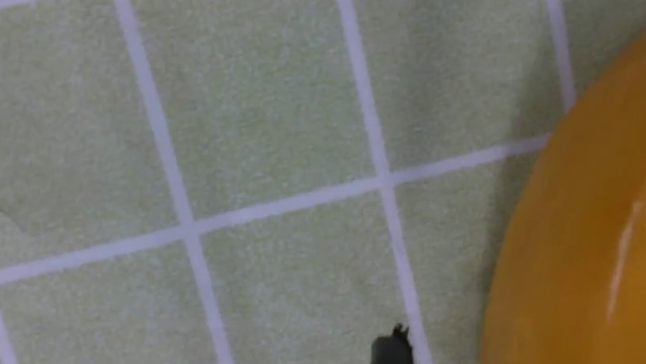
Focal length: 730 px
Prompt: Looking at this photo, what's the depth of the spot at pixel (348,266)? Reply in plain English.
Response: 5.8 inches or so.

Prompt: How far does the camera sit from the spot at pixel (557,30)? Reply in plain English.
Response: Roughly 5.7 inches from the viewpoint.

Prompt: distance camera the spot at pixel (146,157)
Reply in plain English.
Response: About 5.4 inches from the camera.

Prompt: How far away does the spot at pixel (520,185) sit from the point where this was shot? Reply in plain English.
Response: 5.9 inches or so.

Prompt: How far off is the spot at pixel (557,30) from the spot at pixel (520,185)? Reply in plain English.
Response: Straight line: 1.2 inches.

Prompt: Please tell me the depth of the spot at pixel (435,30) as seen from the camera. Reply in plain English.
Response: About 5.6 inches.

